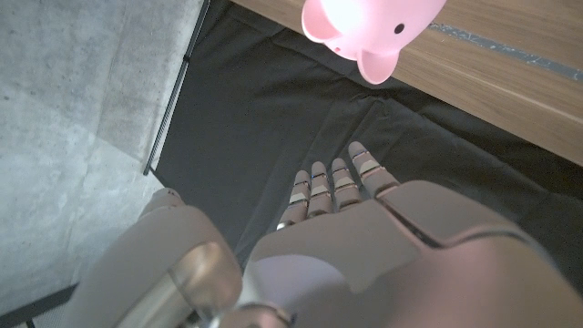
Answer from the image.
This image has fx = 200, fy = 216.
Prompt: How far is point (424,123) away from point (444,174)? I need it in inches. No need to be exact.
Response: 4 in.

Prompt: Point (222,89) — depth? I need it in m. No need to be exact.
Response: 0.67 m.

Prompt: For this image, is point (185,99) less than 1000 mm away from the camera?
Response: Yes.

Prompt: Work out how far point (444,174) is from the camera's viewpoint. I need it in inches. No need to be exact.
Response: 18 in.

